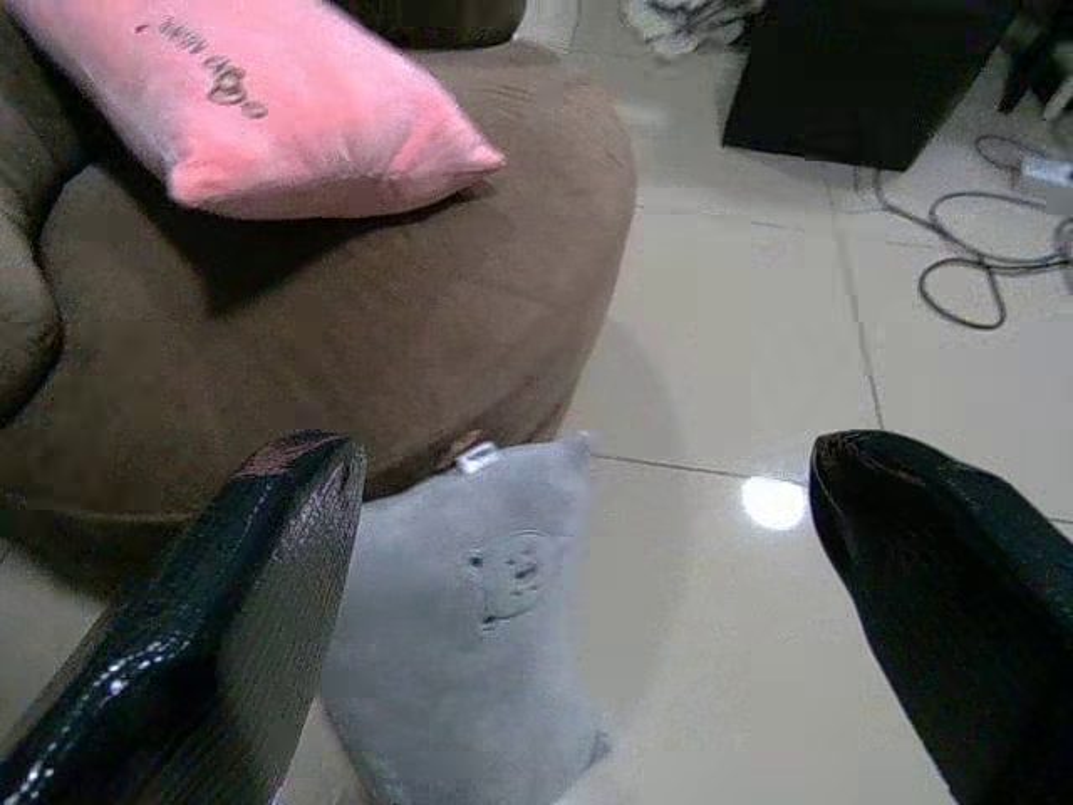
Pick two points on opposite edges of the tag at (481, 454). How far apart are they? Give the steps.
Real size ~ 3.2 cm
Opposite edges: (458, 469), (494, 447)
Apparent size = sqrt((494 - 458)**2 + (469 - 447)**2) = 42 px
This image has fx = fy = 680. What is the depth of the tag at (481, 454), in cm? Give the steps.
Depth = focal length * real size / apparent size = 680 * 3.2 / 42 = 51.8 cm
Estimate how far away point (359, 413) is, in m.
0.505
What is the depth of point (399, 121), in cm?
50.7
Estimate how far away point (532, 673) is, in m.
0.553
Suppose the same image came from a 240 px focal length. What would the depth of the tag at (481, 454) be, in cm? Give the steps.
Depth = focal length * real size / apparent size = 240 * 3.2 / 42 = 18.3 cm
